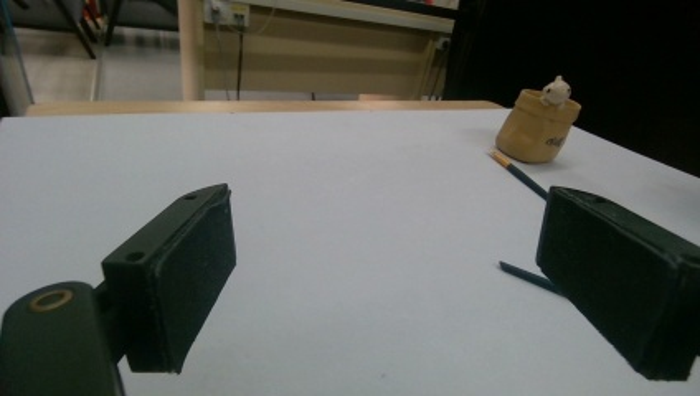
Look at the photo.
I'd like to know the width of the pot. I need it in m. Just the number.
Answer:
0.073
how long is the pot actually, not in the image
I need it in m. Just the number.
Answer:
0.105
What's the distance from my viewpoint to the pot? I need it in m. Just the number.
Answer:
0.427
